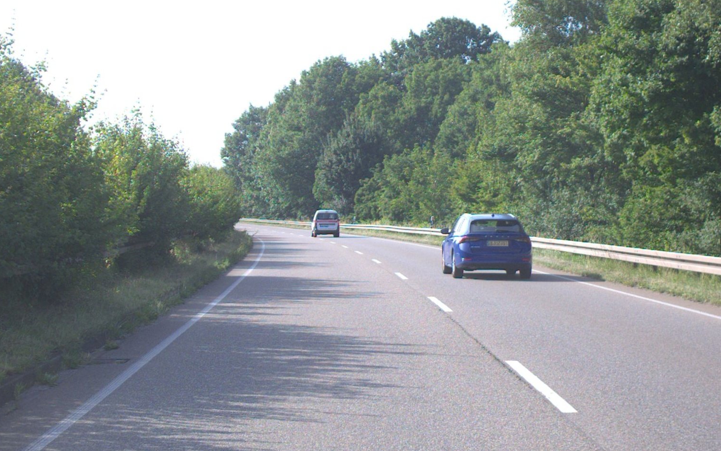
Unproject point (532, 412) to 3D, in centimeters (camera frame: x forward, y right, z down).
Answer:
(1239, 130, 141)

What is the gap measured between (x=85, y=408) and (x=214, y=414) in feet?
3.52

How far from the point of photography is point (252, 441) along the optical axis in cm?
1080

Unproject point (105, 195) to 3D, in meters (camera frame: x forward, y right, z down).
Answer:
(20.31, -3.17, -0.37)

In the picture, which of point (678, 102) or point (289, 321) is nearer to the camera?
point (289, 321)

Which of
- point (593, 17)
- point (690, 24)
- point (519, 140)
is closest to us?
point (690, 24)

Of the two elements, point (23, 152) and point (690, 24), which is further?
point (690, 24)

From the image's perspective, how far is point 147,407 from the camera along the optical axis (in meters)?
12.5

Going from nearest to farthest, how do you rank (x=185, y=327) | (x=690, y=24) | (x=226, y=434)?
1. (x=226, y=434)
2. (x=185, y=327)
3. (x=690, y=24)

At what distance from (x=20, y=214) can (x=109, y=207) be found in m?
5.00

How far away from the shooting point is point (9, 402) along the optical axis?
41.0 ft

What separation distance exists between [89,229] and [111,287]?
232 inches

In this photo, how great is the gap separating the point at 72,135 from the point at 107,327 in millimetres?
2201

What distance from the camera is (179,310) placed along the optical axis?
2399cm

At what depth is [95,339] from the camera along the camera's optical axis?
1697 centimetres

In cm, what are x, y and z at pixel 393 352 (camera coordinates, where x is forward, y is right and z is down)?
(1743, 36, 134)

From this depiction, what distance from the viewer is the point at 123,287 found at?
997 inches

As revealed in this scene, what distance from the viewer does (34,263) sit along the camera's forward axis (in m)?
17.5

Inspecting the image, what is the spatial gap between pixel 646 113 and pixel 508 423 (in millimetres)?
28136

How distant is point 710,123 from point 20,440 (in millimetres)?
28103

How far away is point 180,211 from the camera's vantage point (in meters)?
30.8

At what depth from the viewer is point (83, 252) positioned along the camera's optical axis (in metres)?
21.1

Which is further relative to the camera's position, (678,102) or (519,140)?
(519,140)
